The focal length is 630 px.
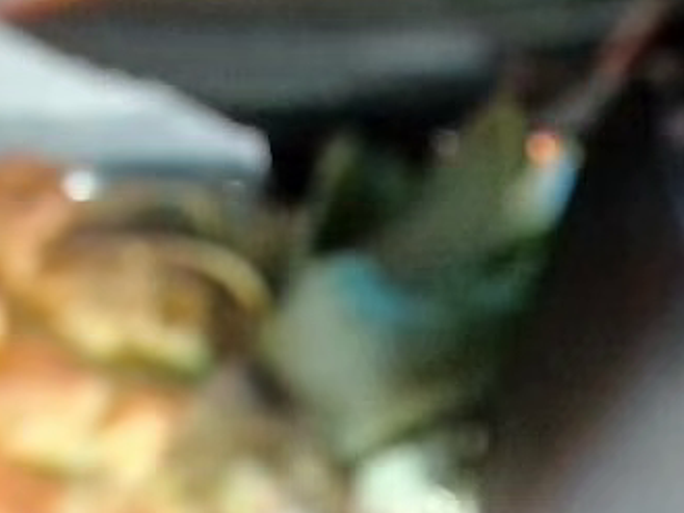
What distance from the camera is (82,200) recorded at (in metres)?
0.10

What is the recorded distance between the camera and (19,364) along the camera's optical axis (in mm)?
92

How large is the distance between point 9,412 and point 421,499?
60mm

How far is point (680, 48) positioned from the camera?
5.5cm

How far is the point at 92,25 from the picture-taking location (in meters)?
0.07

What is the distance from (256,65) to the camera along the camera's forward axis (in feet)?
0.27

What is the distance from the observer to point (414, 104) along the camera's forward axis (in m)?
0.09

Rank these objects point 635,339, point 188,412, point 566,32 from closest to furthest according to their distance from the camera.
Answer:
point 635,339 → point 566,32 → point 188,412

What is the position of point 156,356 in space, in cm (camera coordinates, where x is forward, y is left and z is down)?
(9.5, 2.6, 1.5)

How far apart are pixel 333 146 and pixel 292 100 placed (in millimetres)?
15

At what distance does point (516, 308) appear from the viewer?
81 mm

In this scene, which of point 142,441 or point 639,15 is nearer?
point 639,15

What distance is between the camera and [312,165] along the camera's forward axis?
0.347 feet

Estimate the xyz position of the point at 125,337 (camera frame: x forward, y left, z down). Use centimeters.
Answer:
(9.5, 3.0, 1.2)

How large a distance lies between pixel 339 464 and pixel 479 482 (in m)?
0.02

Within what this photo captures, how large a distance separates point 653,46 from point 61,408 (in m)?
0.09

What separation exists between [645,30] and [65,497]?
9.1cm

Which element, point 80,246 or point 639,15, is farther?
point 80,246

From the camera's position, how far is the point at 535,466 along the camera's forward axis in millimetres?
69

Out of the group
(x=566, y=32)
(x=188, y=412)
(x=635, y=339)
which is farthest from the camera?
(x=188, y=412)

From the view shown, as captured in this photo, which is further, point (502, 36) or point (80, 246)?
point (80, 246)

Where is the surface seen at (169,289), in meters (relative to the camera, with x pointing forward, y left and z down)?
(0.098, 0.025, 0.005)
